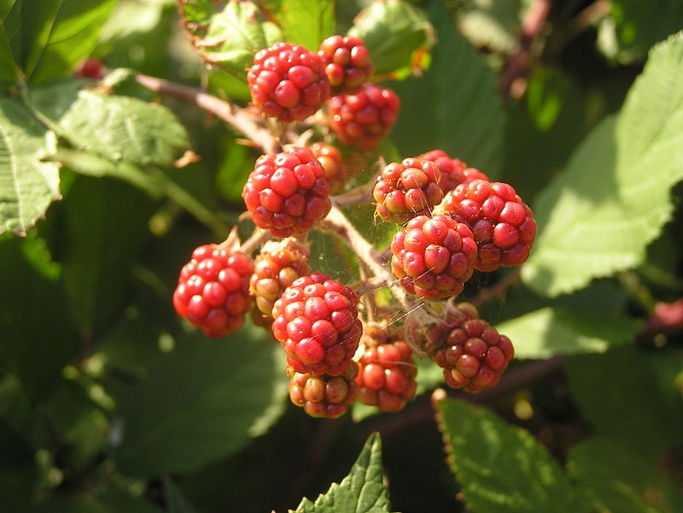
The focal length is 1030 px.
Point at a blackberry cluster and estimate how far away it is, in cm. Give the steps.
Location: (417, 248)
Edge pixels: (278, 43), (414, 394)
Size in the image = √((414 - 278)² + (394 - 43)²) = 376 px
Physical size ≈ 5.8 cm
Depth = focal length × physical size / size in the image = 1030 × 5.8 / 376 = 15.9 cm
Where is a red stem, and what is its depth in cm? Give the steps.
Location: (214, 109)
Edge pixels: (137, 74), (279, 144)
Size in the image = √((279 - 137)² + (144 - 74)²) = 158 px
Physical size ≈ 2.9 cm
Depth = focal length × physical size / size in the image = 1030 × 2.9 / 158 = 18.9 cm
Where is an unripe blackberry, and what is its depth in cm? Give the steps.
Location: (318, 325)
Edge pixels: (309, 274), (326, 373)
Size in the image = √((326 - 309)² + (373 - 274)²) = 100 px
Physical size ≈ 1.4 cm
Depth = focal length × physical size / size in the image = 1030 × 1.4 / 100 = 14.4 cm
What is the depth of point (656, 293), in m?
0.25
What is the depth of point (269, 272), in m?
0.16
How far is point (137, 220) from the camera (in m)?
0.24
